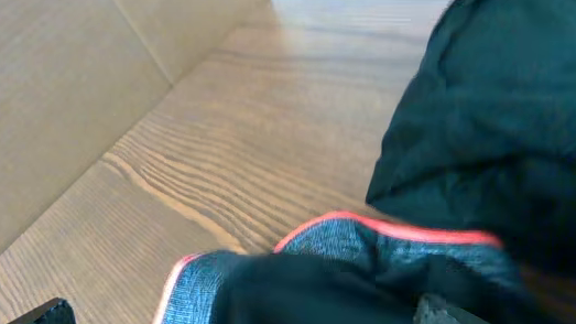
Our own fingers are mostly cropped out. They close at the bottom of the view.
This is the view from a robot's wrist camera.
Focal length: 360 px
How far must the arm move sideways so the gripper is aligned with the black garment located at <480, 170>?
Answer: right: 12.6 centimeters
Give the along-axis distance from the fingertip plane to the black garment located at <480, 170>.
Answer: 9.8 centimeters
